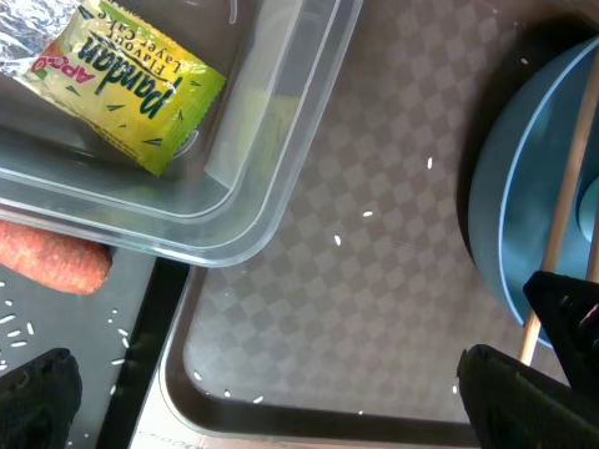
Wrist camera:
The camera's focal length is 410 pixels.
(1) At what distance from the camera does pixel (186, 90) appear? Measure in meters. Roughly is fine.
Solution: ~0.19m
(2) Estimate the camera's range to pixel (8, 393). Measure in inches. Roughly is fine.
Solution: ~3in
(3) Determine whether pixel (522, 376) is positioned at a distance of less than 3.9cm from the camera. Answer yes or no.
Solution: no
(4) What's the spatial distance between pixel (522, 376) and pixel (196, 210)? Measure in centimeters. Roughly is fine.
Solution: ~11cm
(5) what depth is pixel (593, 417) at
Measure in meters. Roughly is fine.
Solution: ~0.06m
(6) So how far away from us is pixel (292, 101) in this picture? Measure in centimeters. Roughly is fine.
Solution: ~13cm
